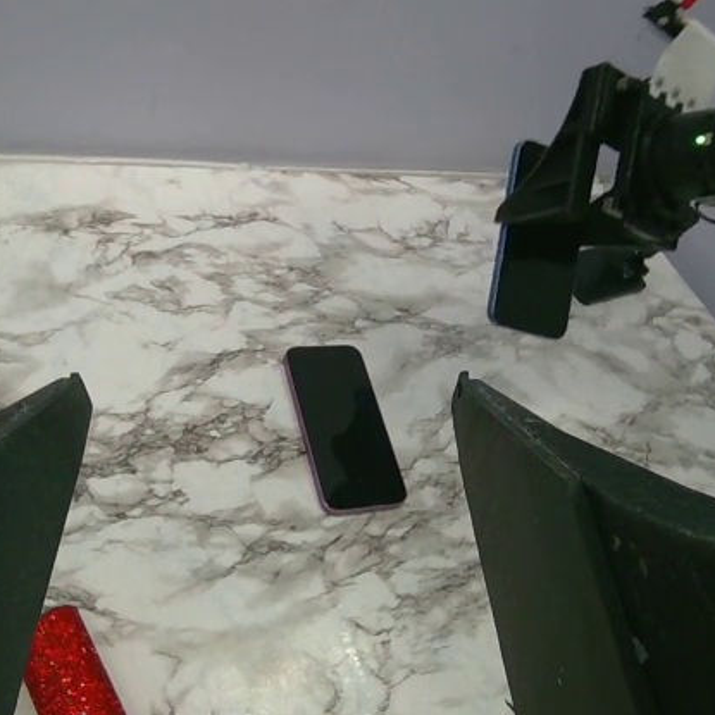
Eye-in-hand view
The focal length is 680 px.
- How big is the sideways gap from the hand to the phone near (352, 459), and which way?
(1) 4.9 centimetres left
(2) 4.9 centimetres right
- 2
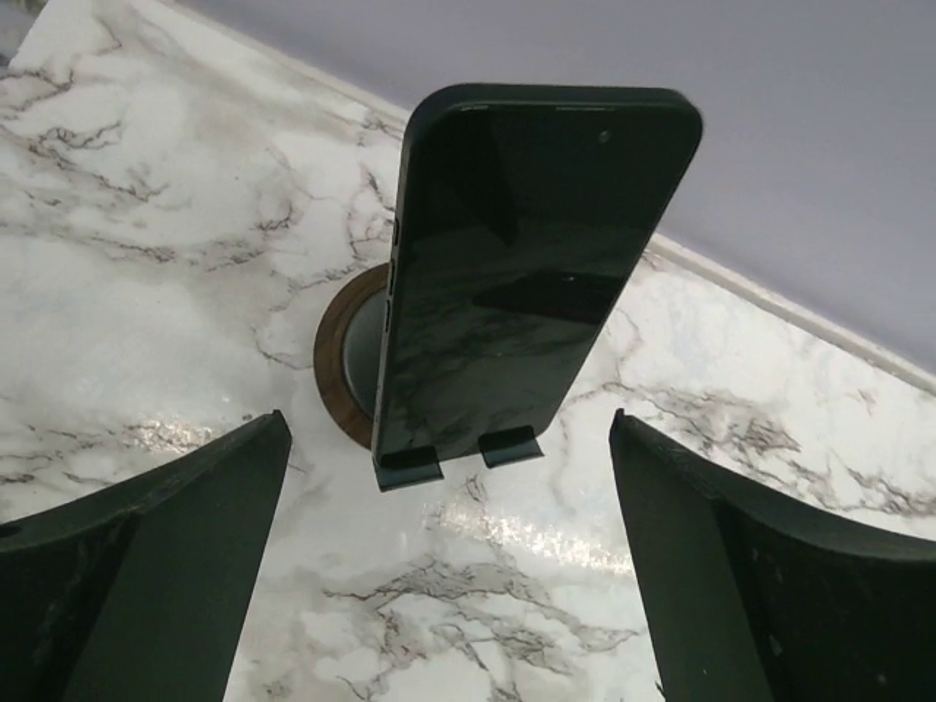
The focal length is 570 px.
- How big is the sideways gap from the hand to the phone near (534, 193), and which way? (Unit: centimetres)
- 2.0 centimetres right
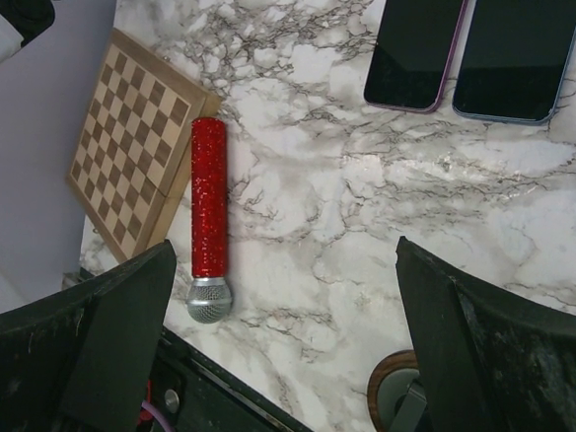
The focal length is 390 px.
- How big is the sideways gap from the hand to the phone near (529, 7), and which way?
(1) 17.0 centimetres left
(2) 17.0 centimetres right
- 2
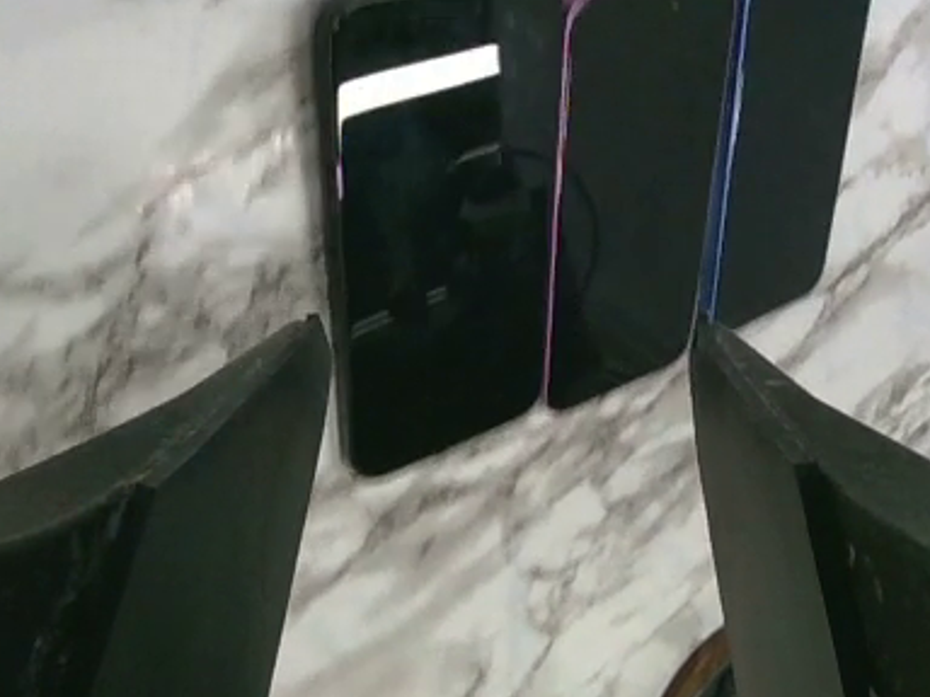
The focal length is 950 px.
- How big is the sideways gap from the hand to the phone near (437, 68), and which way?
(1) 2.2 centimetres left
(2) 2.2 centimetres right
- 1
